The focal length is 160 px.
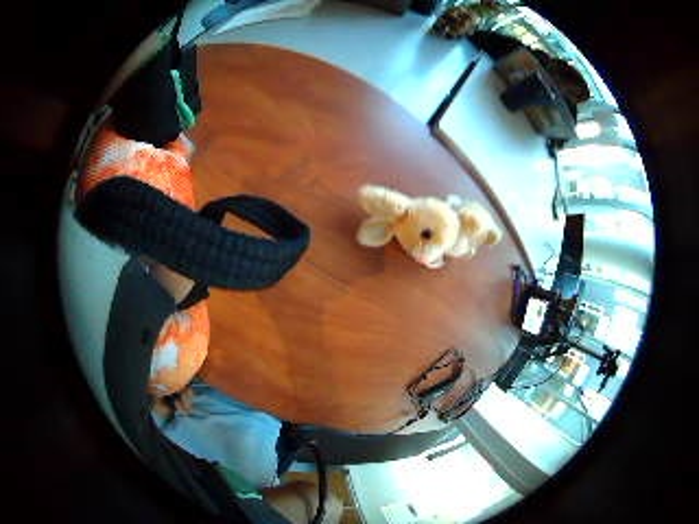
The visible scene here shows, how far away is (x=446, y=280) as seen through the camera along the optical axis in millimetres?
259

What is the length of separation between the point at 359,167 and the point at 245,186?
148mm

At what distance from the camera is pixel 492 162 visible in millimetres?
240

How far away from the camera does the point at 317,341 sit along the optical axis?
223 millimetres

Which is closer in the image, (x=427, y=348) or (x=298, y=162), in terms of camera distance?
(x=298, y=162)

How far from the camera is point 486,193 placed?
255 millimetres

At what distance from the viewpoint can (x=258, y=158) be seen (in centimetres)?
17.3

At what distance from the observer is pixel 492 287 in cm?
29.8

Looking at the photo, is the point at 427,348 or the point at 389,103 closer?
the point at 389,103

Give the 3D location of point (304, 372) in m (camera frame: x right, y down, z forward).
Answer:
(-0.082, 0.198, 0.227)

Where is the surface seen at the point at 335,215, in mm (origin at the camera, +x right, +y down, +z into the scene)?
(-25, -47, 204)

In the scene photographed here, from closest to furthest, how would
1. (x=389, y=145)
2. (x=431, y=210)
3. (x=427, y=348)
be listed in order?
(x=431, y=210) < (x=389, y=145) < (x=427, y=348)

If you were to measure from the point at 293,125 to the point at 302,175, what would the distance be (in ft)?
0.248

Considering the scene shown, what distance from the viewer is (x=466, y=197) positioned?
24.7cm

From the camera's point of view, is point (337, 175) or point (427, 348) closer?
point (337, 175)

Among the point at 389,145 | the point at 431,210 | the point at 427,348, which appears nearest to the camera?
the point at 431,210

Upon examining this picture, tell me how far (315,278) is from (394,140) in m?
0.224

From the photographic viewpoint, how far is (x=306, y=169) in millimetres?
189

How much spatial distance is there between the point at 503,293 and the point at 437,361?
0.236m

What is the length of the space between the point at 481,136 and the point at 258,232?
0.426 m

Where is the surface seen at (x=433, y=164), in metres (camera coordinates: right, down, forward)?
(0.124, -0.138, 0.225)

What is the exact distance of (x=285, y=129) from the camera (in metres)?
0.174
